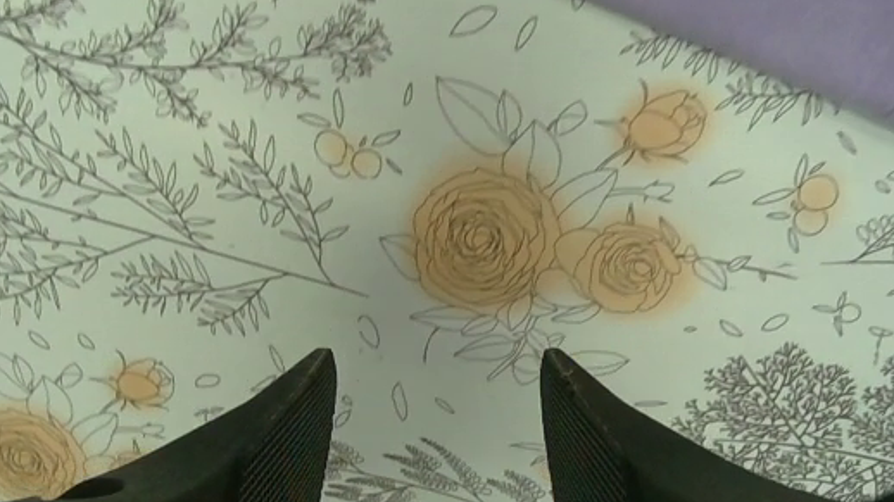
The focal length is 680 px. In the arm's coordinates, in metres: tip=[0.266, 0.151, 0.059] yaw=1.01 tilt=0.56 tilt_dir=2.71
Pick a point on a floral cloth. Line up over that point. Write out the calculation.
Floral cloth: at (221, 126)
Where the gripper would land: (452, 292)
Error right in the image ≈ -0.063 m
Error up in the image ≈ 0.047 m
Image right, in the arm's axes = (cos(yaw), sin(yaw)) = (cos(1.01), sin(1.01)) = (0.532, 0.847)
Image up, in the arm's axes = (-sin(yaw), cos(yaw)) = (-0.847, 0.532)
Move = error right × image right + error up × image up = -0.063 × (0.532, 0.847) + 0.047 × (-0.847, 0.532) = (-0.073, -0.028) m
New position = tip + move = (0.266, 0.151) + (-0.073, -0.028) = (0.193, 0.123) m
Length of the move = √((-0.073)² + (-0.028)²) = 0.078 m
Already lined up (within 0.02 m)? 0.078 ≥ 0.02, so no
